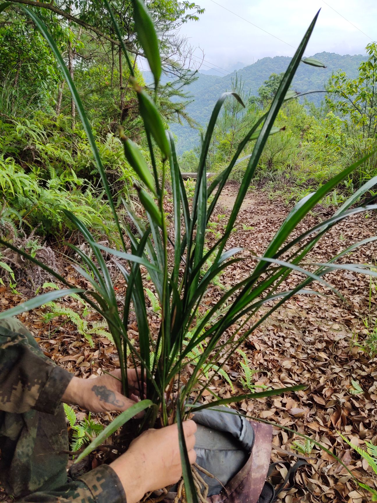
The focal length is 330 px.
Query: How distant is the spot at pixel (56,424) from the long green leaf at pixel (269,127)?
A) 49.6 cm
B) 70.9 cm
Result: B
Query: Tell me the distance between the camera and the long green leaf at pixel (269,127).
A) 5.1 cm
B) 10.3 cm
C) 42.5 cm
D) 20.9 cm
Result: C
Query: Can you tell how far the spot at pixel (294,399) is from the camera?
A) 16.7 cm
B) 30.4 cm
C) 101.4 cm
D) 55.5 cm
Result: C
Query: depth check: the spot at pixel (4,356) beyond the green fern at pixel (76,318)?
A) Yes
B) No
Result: B
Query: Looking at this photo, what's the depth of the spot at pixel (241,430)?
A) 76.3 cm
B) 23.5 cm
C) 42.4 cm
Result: A
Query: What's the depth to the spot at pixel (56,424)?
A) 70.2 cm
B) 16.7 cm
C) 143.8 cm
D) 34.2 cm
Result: A
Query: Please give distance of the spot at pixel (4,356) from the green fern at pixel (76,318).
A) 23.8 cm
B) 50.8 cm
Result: B
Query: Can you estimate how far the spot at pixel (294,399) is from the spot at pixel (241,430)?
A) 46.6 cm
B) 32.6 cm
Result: B
